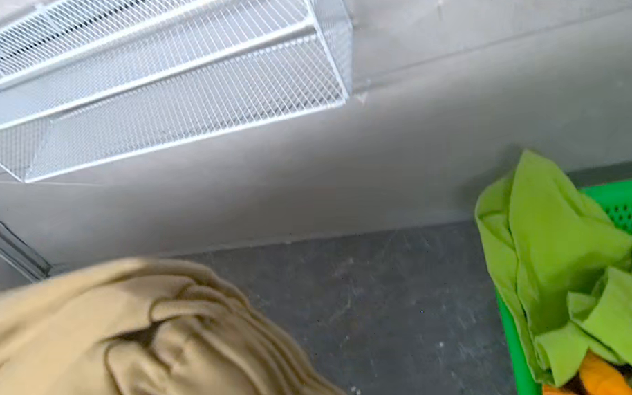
Judging by eye, the spot at pixel (14, 49) is 495 mm from the camera.
Of the spot at pixel (563, 144) and the spot at pixel (143, 240), the camera is farther from the spot at pixel (143, 240).
The spot at pixel (429, 67) sits 511 mm from the camera.
Measured from the camera, the spot at pixel (209, 144) is 629 mm away.
